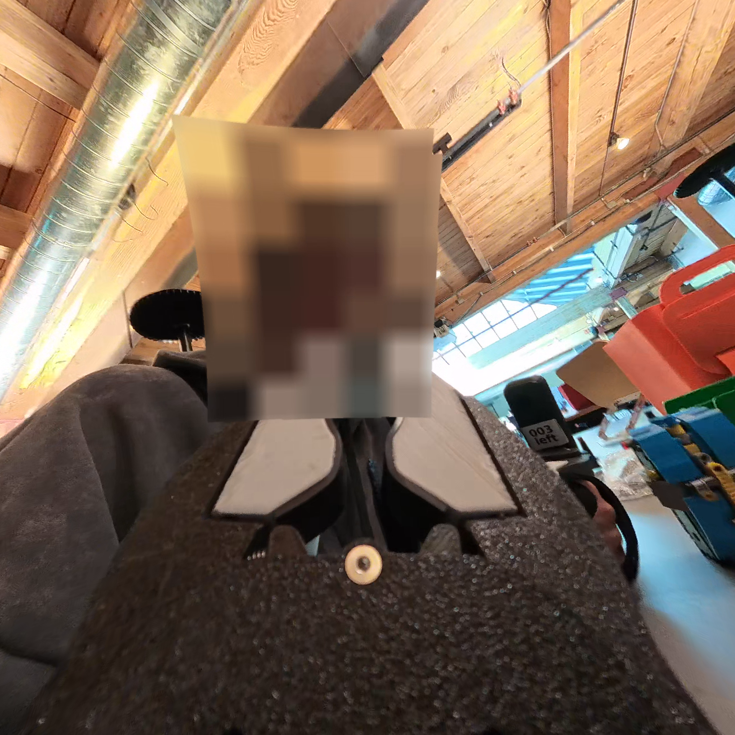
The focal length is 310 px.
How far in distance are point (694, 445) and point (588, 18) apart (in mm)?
3897

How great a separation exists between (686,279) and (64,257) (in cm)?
263.9

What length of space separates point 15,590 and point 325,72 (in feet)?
8.039

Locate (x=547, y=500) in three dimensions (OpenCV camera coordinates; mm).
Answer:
(38, 28, 65)

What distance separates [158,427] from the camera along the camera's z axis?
29.6 cm

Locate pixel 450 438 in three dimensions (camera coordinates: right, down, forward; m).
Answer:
(0.022, 0.019, 0.080)

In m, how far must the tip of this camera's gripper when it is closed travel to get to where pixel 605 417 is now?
1.321

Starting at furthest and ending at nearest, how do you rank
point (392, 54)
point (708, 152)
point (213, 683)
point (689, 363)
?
point (708, 152), point (392, 54), point (689, 363), point (213, 683)

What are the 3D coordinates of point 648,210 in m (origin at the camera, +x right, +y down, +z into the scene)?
(3.983, -2.229, 4.375)

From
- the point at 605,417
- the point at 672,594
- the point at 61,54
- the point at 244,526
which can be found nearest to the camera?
the point at 244,526

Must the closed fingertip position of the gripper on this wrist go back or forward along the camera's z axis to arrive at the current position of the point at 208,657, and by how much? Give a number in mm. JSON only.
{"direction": "back", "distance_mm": 110}

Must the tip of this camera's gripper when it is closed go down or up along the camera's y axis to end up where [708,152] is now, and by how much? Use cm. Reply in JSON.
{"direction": "up", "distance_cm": 278.0}

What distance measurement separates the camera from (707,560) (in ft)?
0.879

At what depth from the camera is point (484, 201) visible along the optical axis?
383.3 centimetres

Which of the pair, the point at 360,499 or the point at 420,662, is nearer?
the point at 420,662

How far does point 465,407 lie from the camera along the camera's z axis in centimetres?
9.1

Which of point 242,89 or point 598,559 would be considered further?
point 242,89

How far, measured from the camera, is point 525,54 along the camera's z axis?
249.1 centimetres

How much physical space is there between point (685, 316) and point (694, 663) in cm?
62.6

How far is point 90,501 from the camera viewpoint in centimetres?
22.6

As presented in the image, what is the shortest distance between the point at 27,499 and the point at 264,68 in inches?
82.48

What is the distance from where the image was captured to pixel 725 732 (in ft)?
0.479

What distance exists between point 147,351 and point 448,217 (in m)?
3.957

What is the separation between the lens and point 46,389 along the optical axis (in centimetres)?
279.3

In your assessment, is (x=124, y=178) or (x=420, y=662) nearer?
(x=420, y=662)

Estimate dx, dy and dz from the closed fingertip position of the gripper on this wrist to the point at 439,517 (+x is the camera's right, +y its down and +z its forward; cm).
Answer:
(1.6, 4.6, -8.8)

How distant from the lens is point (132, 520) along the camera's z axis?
0.251m
